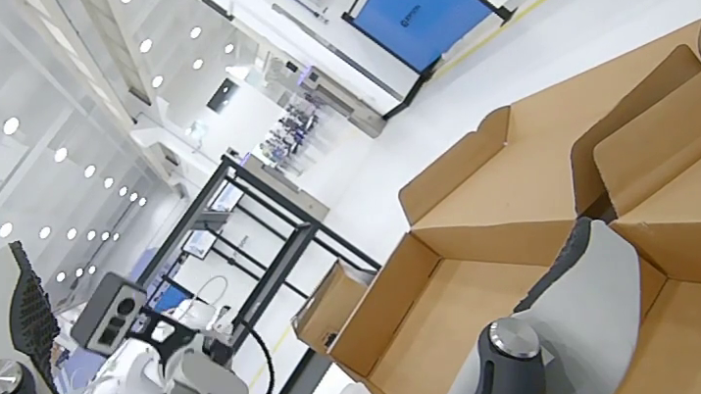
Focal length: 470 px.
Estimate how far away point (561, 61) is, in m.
2.452
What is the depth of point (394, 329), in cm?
65.1
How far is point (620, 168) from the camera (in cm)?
35.0
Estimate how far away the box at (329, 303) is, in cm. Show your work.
Physical size ≈ 29.5 cm
Edges: (304, 342), (353, 269)
Size in pixels = sqrt((353 - 304)^2 + (342 - 269)^2) = 88 px
Distance = focal length * physical size / size in pixels = 470 * 29.5 / 88 = 157.6 cm
